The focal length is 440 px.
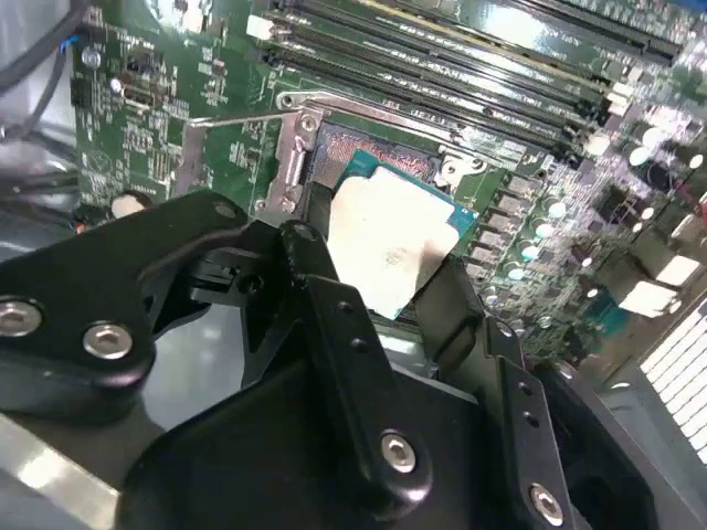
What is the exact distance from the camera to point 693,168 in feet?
0.660

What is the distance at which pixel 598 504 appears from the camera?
0.089 metres

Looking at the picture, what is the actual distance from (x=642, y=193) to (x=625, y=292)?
1.94 inches

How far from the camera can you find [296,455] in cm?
6.3

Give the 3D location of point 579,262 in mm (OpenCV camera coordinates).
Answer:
(120, 0, 229)

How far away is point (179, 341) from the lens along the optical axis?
0.229 m

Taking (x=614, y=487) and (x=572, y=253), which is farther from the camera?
(x=572, y=253)

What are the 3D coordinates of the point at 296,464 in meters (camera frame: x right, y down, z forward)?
(-0.008, 0.029, 0.062)

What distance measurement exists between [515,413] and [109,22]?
0.702ft

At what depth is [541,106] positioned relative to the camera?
0.634ft

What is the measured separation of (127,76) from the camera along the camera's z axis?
19.2 centimetres

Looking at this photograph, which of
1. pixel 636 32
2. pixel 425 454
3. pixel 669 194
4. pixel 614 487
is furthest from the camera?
pixel 669 194

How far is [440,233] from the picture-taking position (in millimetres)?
142

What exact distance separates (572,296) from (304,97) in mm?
185

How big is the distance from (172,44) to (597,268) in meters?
0.241

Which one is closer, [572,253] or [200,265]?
[200,265]

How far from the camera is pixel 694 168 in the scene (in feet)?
0.660

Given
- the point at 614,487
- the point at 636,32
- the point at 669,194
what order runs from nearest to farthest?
1. the point at 614,487
2. the point at 636,32
3. the point at 669,194

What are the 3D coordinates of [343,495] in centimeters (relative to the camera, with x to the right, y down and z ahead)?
(-0.1, 3.2, 6.0)

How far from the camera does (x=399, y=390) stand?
0.073 m

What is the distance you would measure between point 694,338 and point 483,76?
0.156m

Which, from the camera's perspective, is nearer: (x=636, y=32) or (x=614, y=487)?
(x=614, y=487)

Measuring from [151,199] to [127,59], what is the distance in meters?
0.070
